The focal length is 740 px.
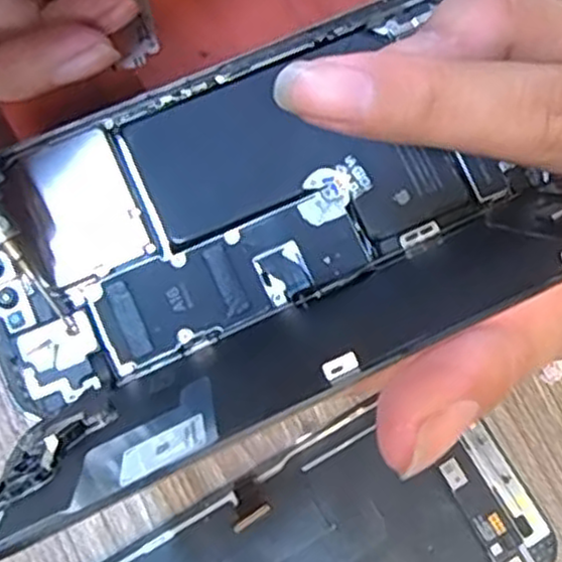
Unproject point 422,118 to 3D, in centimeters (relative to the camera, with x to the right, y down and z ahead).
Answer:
(2.8, -3.2, 14.6)

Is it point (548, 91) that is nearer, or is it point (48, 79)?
point (548, 91)

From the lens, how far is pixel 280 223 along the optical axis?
191mm

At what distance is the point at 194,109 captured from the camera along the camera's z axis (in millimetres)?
200

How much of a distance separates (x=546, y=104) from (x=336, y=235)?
0.063m

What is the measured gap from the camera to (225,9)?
8.40 inches

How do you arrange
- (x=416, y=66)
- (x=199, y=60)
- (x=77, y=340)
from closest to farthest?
(x=416, y=66) < (x=77, y=340) < (x=199, y=60)

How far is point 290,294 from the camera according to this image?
18.6 cm

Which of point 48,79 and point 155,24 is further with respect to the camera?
point 155,24

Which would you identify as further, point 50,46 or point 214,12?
point 214,12

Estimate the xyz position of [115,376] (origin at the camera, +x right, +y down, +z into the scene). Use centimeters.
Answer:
(-3.9, 2.3, 18.1)

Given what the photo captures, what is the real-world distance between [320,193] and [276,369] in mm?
56

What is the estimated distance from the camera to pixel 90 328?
18.7 centimetres

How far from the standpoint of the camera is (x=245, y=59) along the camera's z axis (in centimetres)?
20.0

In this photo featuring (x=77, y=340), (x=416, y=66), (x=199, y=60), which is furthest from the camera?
(x=199, y=60)

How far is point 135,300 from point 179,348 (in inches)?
0.66

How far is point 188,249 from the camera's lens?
190 millimetres

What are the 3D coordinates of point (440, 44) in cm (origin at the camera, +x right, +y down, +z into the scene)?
(3.7, -5.4, 16.9)

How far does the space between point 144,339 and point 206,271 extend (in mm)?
23

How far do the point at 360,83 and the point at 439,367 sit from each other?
0.198 ft

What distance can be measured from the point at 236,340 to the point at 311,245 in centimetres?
3.2

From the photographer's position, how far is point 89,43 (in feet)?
0.622

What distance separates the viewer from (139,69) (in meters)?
0.212
